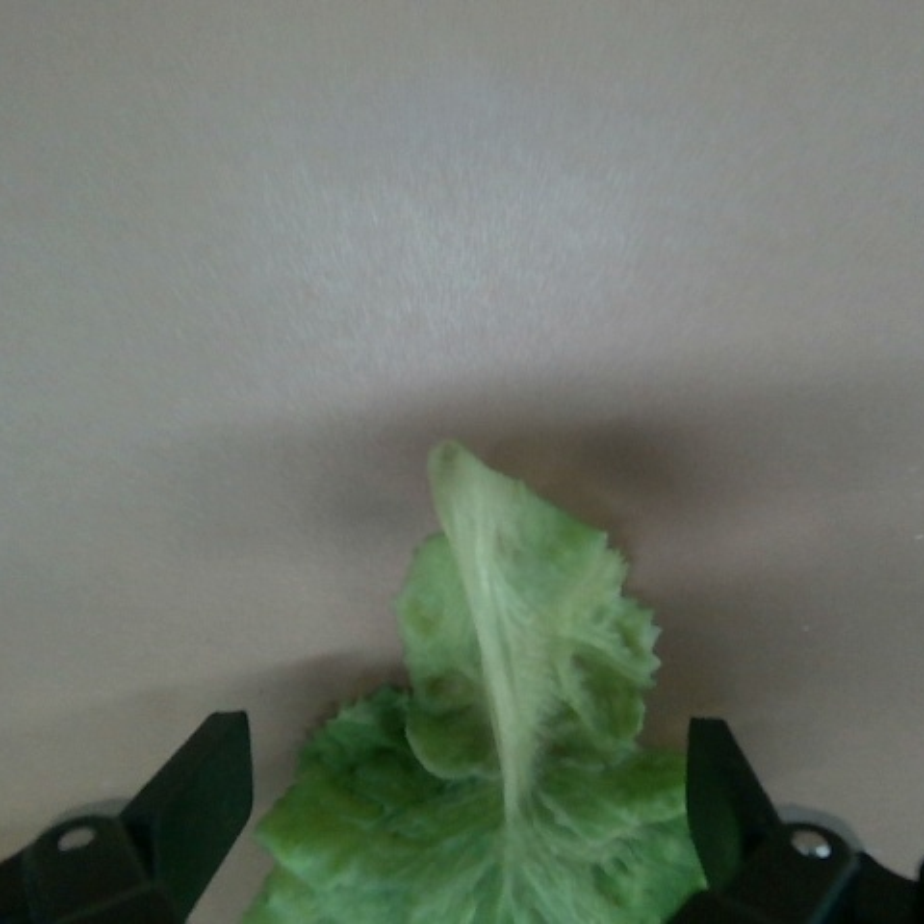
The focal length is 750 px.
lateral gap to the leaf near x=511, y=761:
right by 0.8 cm
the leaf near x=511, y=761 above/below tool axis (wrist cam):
down by 0.6 cm
